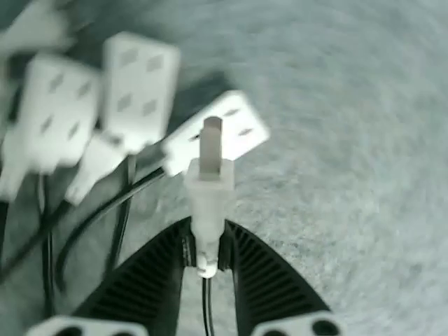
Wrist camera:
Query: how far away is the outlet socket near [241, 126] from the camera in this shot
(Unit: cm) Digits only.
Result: 16
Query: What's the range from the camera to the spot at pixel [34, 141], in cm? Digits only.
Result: 15
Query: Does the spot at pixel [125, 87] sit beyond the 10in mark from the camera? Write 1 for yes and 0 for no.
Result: 0
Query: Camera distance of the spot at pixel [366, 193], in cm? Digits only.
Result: 19
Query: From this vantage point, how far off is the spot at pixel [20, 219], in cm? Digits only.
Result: 19
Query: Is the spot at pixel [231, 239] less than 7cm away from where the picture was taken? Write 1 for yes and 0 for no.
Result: 0
